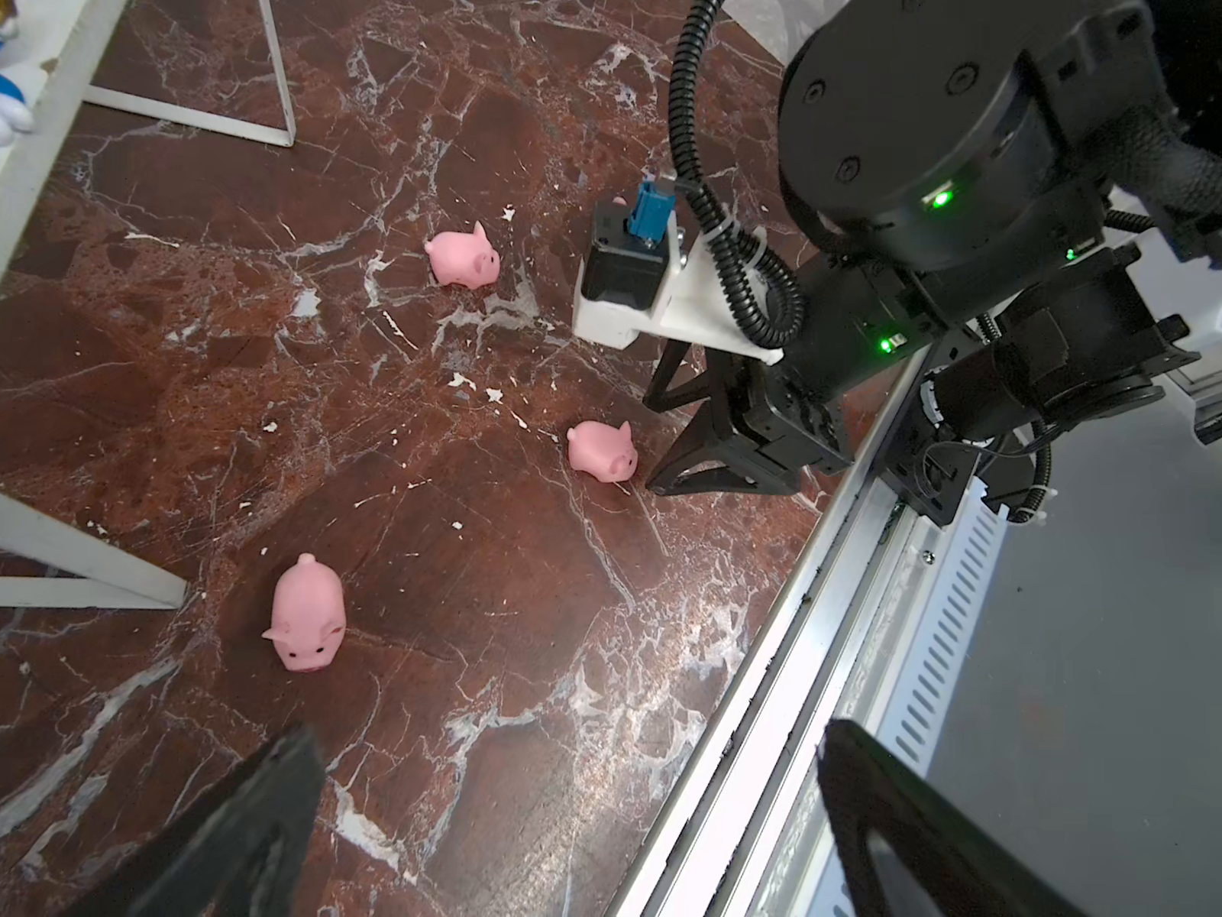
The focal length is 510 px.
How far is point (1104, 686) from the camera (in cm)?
38.7
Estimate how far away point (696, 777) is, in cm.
28.7
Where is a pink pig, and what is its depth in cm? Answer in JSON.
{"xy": [307, 632], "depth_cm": 23.7}
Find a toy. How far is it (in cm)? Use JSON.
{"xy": [602, 453], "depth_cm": 31.6}
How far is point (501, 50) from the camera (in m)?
0.445
